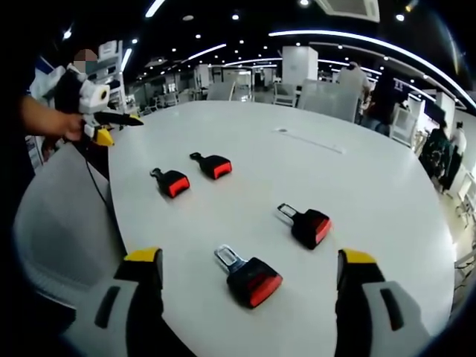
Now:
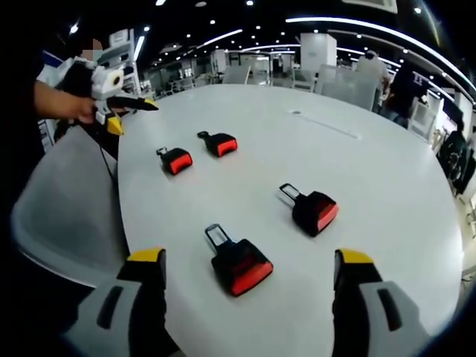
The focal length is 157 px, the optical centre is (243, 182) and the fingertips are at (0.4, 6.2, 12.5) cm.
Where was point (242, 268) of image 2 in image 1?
[256, 283]
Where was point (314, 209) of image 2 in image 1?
[312, 225]
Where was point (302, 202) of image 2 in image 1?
[299, 220]
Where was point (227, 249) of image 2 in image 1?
[239, 268]
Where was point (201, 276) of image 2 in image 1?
[216, 294]
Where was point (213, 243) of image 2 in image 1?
[224, 263]
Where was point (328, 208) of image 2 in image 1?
[323, 223]
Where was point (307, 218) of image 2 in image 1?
[305, 233]
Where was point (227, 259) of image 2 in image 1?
[241, 276]
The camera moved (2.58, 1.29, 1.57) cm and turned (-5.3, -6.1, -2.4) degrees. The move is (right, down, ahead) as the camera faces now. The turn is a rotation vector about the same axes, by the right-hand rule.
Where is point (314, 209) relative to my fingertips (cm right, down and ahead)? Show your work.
Match in image 1: (312, 225)
Lens distortion: too large to triangulate
Estimated depth ≈ 17.2 cm
Right of the camera ≈ 8.5 cm
Down from the camera ≈ 3.2 cm
Offset = (right, down, depth) - fingertips = (8.5, 3.2, 17.2) - (0.4, 6.2, 12.5) = (8.1, -3.0, 4.7) cm
Would closing now pinch that exact spot? no
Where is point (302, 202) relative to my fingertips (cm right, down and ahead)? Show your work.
Match in image 1: (299, 220)
Lens distortion: too large to triangulate
Estimated depth ≈ 18.8 cm
Right of the camera ≈ 7.4 cm
Down from the camera ≈ 2.6 cm
Offset = (right, down, depth) - fingertips = (7.4, 2.6, 18.8) - (0.4, 6.2, 12.5) = (7.0, -3.6, 6.3) cm
Would closing now pinch that exact spot? no
